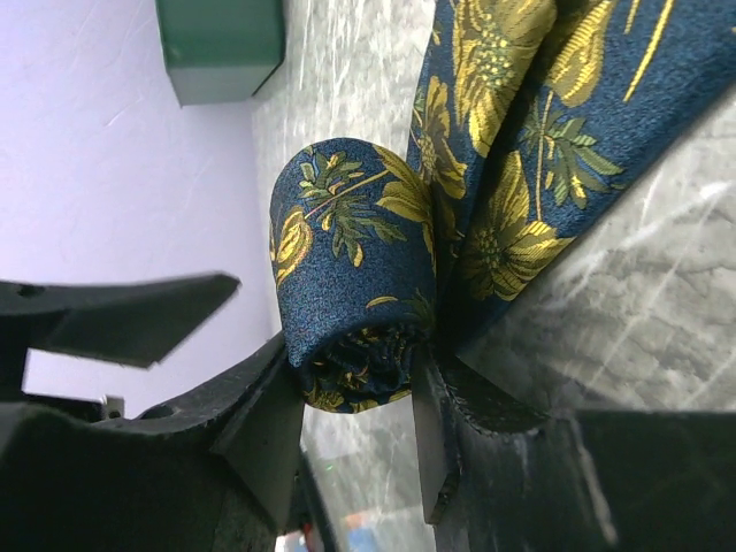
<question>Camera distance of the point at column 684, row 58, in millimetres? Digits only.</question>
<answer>62</answer>
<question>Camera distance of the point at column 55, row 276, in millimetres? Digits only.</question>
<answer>606</answer>
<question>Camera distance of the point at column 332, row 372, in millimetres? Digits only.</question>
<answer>118</answer>
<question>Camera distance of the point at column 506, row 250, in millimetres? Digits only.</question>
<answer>102</answer>
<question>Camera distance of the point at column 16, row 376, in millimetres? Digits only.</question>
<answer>183</answer>
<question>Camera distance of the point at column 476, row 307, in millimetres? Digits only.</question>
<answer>117</answer>
